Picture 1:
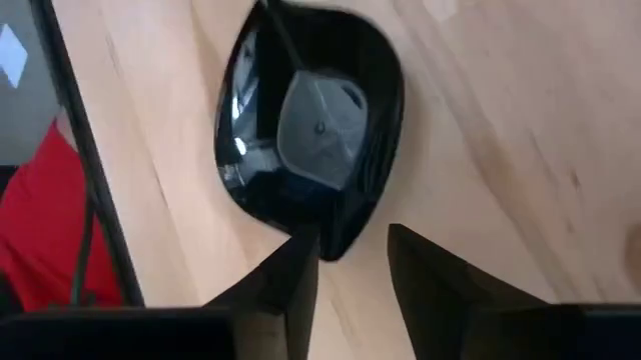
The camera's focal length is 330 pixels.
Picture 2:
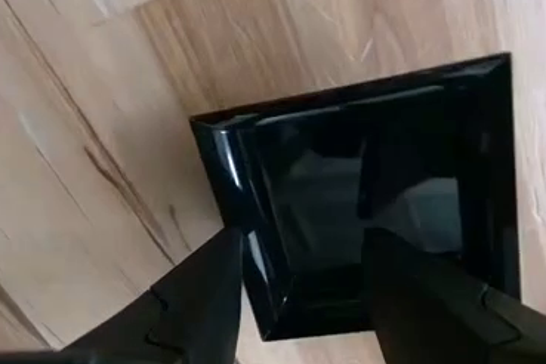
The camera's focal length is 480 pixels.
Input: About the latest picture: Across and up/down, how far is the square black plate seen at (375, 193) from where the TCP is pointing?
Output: 18 mm to the right and 7 mm up.
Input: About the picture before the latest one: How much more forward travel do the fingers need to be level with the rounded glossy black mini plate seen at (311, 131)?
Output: Close to 24 mm.
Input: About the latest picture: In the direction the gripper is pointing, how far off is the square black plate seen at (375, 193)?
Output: Roughly 14 mm.
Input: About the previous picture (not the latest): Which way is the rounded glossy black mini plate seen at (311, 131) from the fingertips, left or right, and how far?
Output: It comes to 15 mm to the left.
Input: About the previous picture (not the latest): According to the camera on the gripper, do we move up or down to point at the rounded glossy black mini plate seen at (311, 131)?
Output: Up.
